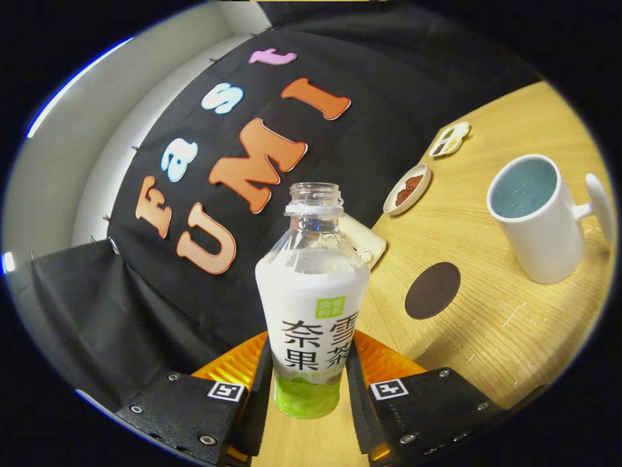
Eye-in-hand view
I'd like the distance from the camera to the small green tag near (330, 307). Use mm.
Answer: 89 mm
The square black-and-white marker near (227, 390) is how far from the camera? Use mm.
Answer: 60 mm
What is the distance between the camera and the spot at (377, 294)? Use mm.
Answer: 403 mm
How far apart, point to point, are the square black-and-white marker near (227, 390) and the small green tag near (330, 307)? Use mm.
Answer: 65 mm
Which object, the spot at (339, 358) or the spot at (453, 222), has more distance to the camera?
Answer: The spot at (453, 222)
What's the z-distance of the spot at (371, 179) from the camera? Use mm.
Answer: 732 mm
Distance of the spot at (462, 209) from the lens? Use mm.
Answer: 314 mm
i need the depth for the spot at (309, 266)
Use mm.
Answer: 91 mm
